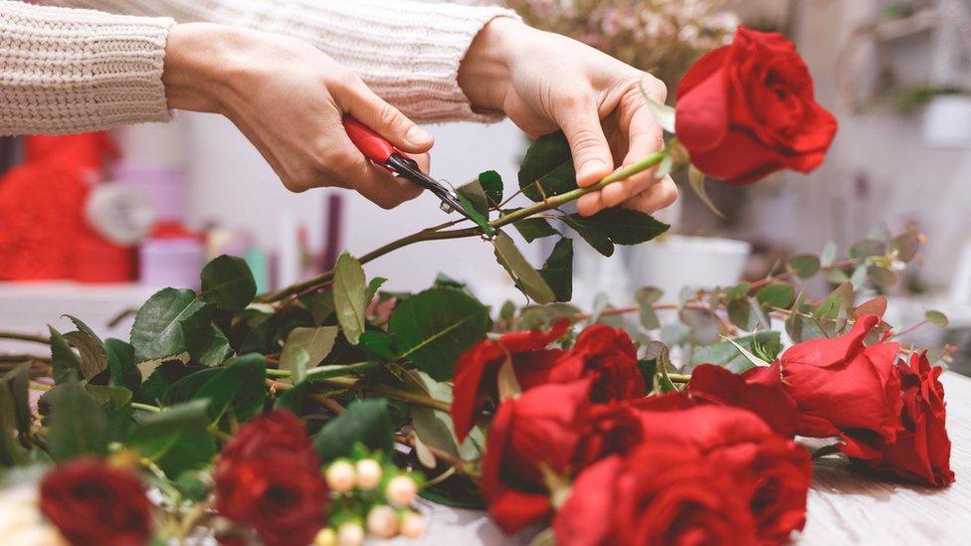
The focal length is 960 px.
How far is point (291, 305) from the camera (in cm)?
49.5
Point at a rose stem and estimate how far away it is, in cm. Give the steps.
Pixel: (475, 233)
Edge pixels: (260, 298), (666, 152)
Span in pixels = sqrt((666 - 260)**2 + (298 - 152)**2) = 431 px
True span ~ 19.3 cm
Distance from the camera = focal length * true span / span in pixels = 960 * 19.3 / 431 = 43.0 cm
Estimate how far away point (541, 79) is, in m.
0.538
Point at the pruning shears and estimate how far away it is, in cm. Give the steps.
Pixel: (407, 169)
Edge pixels: (343, 121), (492, 233)
Span in pixels = sqrt((492 - 343)**2 + (233 - 121)**2) = 186 px
True span ~ 9.6 cm
Distance from the camera = focal length * true span / span in pixels = 960 * 9.6 / 186 = 49.5 cm
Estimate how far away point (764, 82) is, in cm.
35.6
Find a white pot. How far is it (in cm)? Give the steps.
Pixel: (688, 264)
Edge pixels: (630, 270), (747, 258)
Span in pixels = sqrt((747 - 630)**2 + (270 - 258)**2) = 118 px
True span ~ 10.5 cm
Distance from the camera = focal length * true span / span in pixels = 960 * 10.5 / 118 = 85.4 cm
